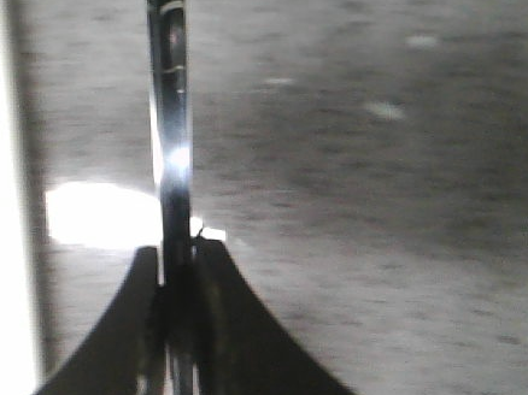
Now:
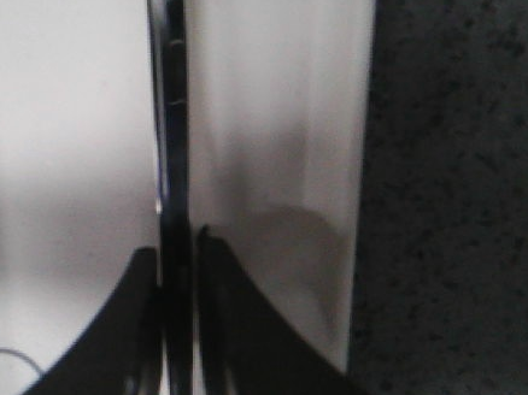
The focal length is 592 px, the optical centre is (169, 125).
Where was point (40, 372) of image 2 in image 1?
on the gripper
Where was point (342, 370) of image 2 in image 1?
on the gripper
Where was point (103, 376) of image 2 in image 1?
on the gripper
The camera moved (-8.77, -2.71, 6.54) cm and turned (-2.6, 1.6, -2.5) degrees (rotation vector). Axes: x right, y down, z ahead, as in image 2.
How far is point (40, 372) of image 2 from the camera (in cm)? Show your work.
Same point in image 1: it moves with the camera, so can't triangulate
Depth by eye ~ 7.3 cm
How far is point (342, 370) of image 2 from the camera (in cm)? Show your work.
Same point in image 1: it moves with the camera, so can't triangulate
Depth by eye ~ 7.1 cm
